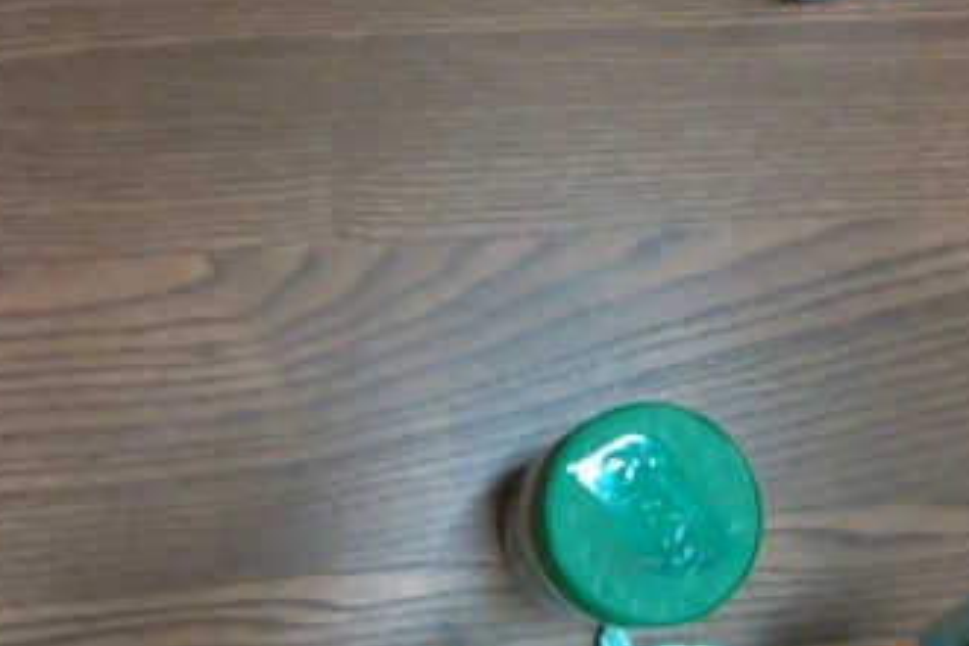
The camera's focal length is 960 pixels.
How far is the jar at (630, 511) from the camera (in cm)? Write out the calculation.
Physical span ≈ 6.5 cm
Opposite edges: (560, 441), (722, 603)
Span in pixels = √((722 - 560)² + (603 - 441)²) = 229 px
Depth = focal length · physical span / span in pixels = 960 · 6.5 / 229 = 27.2 cm
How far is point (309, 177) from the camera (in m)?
0.367
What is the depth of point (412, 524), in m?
0.347
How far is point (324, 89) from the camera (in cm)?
37.5
